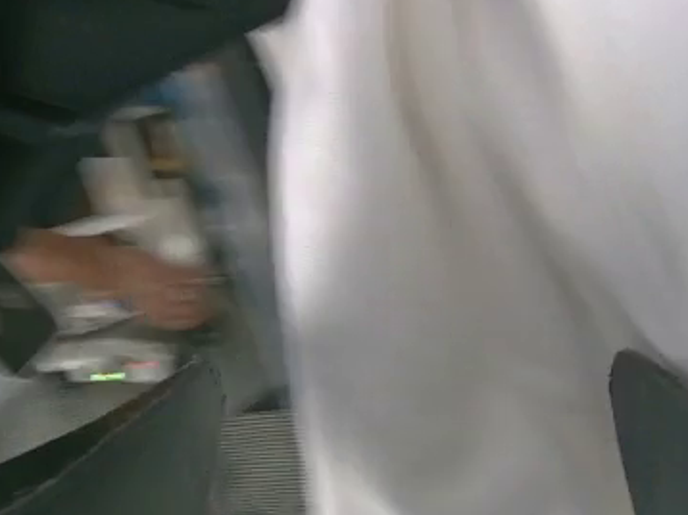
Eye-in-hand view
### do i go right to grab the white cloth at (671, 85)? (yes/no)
yes

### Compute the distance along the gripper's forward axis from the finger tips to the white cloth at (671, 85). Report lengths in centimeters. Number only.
1.4

